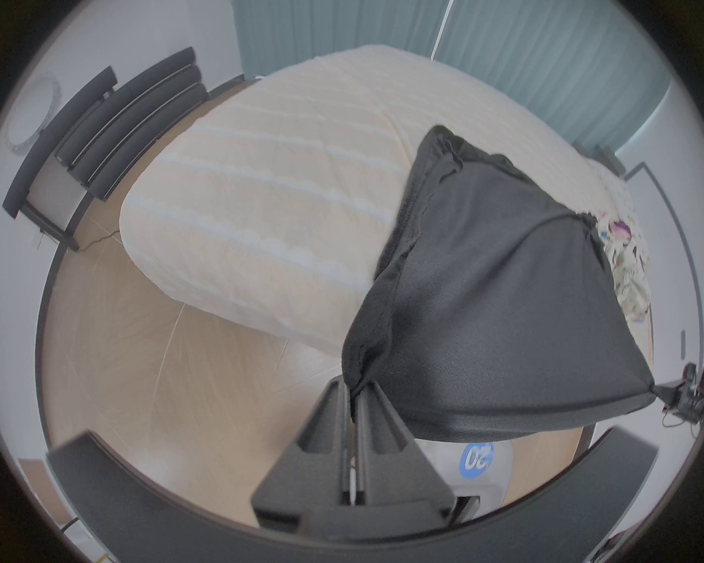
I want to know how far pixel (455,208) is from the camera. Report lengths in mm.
180 mm.
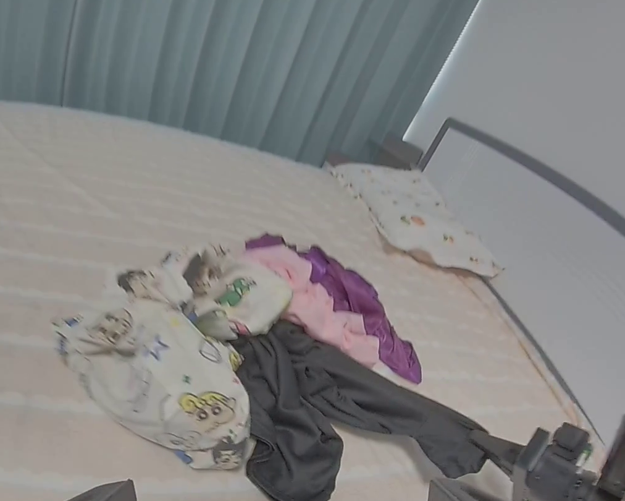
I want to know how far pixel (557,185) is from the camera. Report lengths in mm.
906 mm.
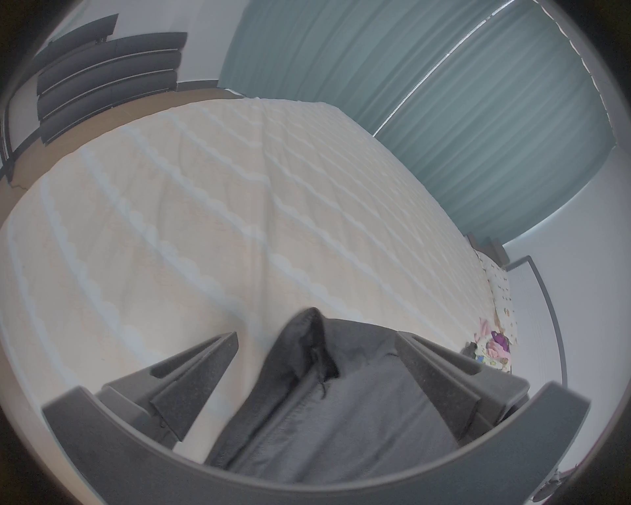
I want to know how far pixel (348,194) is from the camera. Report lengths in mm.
337 mm.
